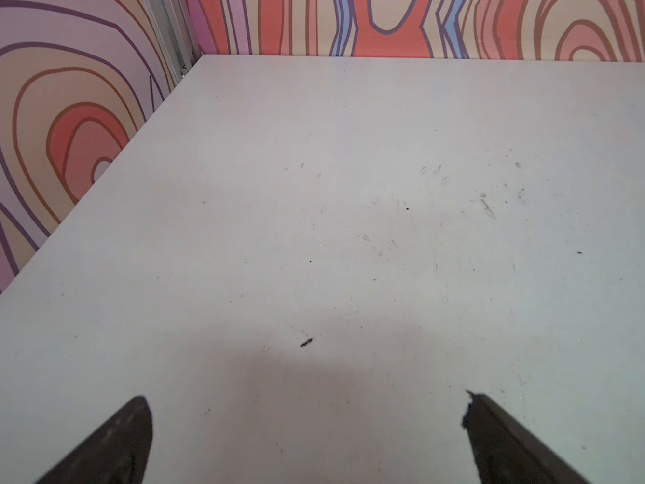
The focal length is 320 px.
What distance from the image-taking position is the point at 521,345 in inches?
6.72

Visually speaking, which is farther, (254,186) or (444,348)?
(254,186)

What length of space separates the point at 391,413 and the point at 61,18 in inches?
15.60

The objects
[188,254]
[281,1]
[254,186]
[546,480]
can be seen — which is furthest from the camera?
[281,1]

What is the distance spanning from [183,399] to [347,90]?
29.0 centimetres

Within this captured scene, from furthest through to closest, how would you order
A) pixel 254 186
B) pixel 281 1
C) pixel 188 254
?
pixel 281 1 → pixel 254 186 → pixel 188 254

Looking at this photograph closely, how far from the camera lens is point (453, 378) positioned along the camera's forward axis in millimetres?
163

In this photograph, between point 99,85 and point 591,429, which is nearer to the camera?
point 591,429

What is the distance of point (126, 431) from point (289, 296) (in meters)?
0.116

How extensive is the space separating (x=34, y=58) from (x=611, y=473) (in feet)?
1.468

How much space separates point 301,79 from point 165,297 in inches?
10.13

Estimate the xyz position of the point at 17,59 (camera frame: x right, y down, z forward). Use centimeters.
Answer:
(-24.8, -13.8, 24.8)

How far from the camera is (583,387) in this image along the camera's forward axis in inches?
6.23

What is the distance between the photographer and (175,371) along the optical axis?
170 mm

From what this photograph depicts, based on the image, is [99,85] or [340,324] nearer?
[340,324]

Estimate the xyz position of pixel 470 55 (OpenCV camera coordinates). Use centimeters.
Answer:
(17.3, -20.6, 38.4)

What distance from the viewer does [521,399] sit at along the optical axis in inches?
6.15

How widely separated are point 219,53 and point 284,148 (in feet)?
0.834

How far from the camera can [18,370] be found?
0.567 feet

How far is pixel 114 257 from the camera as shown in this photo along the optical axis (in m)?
0.215

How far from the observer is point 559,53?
1.205 ft

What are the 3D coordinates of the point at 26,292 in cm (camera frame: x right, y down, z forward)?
(-19.3, 3.1, 20.2)

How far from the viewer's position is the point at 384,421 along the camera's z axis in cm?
15.3
